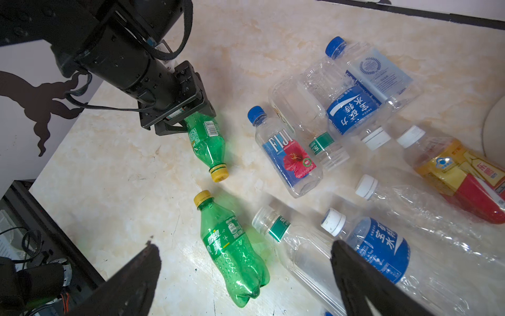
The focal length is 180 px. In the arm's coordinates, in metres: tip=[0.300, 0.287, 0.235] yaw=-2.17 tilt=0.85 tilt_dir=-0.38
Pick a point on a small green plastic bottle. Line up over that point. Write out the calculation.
Small green plastic bottle: pixel (208, 142)
Going straight down, the gripper lands at: (272, 231)
Offset right in the image ≈ -0.100 m
Offset up in the image ≈ 0.132 m
Image right, in the arm's axes = (cos(yaw), sin(yaw)) = (cos(-2.17), sin(-2.17)) = (-0.564, -0.826)
Image up, in the arm's axes = (-sin(yaw), cos(yaw)) = (0.826, -0.564)
Move = offset right × image right + offset up × image up = -0.100 × (-0.564, -0.826) + 0.132 × (0.826, -0.564) = (0.165, 0.008) m
New position = tip + move = (0.300, 0.287) + (0.165, 0.008) = (0.465, 0.295) m
Distance to move = √(0.165² + 0.008²) = 0.165 m
Lined up before moving (within 0.02 m)? 0.165 ≥ 0.02, so no
